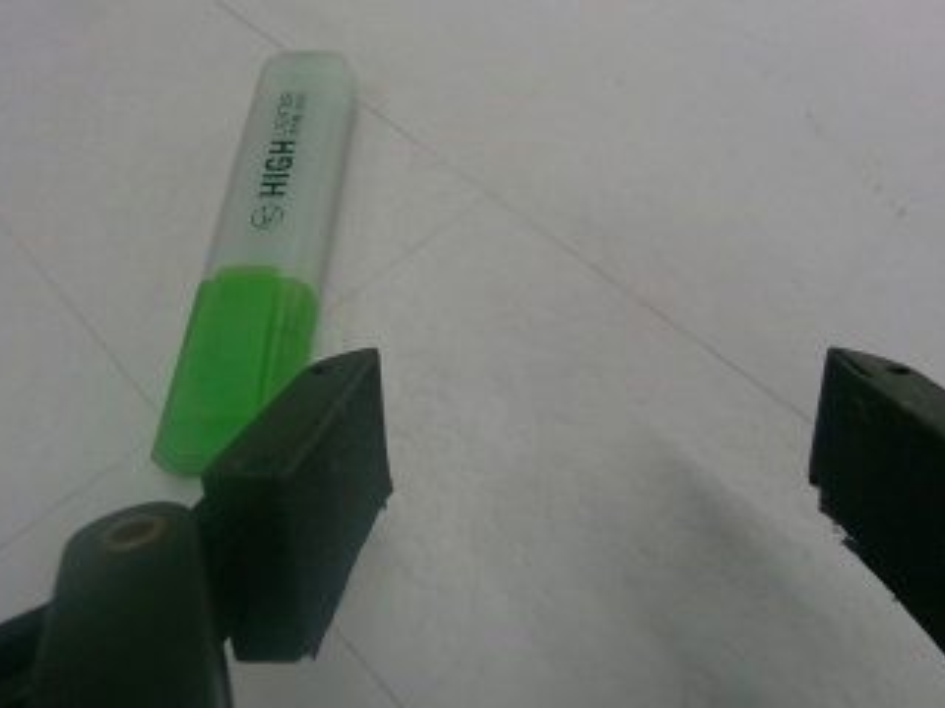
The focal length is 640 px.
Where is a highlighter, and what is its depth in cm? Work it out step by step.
Pixel: (264, 252)
Edge pixels: (209, 251), (323, 282)
Span in the image = sqrt((323 - 209)^2 + (282 - 251)^2) = 118 px
Real span: about 2.5 cm
Distance from the camera = focal length * real span / span in the image = 640 * 2.5 / 118 = 13.6 cm
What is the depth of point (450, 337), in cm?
14.4
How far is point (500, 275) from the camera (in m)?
0.154
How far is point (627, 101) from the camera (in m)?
0.188
